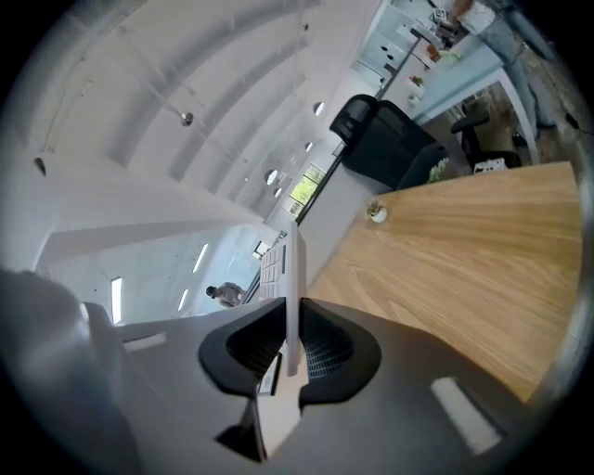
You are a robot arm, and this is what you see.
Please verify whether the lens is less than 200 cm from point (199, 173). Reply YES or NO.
NO

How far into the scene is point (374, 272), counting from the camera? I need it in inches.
The camera is separated from point (374, 272) by 16 in.

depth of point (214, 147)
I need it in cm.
Looking through the camera, point (214, 147) is about 310 cm away.

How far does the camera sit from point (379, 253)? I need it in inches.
The depth of point (379, 253) is 17 in.

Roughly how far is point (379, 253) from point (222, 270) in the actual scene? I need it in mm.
The real-world distance between point (379, 253) and point (222, 270) is approximately 6187 mm.

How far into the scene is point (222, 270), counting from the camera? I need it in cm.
The camera sees point (222, 270) at a depth of 540 cm.

